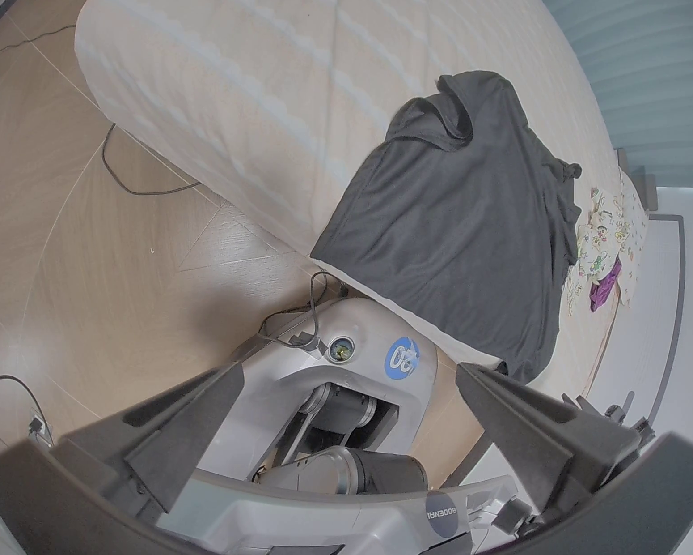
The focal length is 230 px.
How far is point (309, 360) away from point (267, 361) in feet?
0.26

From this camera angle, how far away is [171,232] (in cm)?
48.9

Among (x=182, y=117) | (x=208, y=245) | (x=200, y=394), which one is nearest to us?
(x=200, y=394)

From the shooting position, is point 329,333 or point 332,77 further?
point 329,333

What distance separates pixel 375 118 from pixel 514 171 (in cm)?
25.1

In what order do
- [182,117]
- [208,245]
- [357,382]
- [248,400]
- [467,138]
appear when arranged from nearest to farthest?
1. [182,117]
2. [467,138]
3. [248,400]
4. [357,382]
5. [208,245]

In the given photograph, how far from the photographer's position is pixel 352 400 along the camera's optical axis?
51.2cm

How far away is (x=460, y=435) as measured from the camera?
1113 millimetres

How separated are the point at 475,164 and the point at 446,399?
106.3 cm

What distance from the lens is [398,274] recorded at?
25.3cm

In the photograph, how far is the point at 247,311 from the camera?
59.5cm

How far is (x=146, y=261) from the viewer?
475 millimetres

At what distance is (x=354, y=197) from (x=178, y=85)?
20.4cm

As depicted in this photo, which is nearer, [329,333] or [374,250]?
[374,250]

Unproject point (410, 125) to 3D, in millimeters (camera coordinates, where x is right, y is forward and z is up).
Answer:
(68, 210, 160)

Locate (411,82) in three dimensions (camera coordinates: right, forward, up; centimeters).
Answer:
(7.6, 20.9, 22.4)

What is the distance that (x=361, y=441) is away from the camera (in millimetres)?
545

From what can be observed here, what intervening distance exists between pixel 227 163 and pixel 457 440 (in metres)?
1.58

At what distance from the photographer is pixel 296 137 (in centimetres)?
18.3

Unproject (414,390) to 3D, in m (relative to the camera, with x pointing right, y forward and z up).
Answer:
(0.160, 0.514, -0.270)

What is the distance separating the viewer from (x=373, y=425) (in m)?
0.54

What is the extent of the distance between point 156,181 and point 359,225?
0.57 meters

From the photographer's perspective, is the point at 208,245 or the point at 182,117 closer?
the point at 182,117
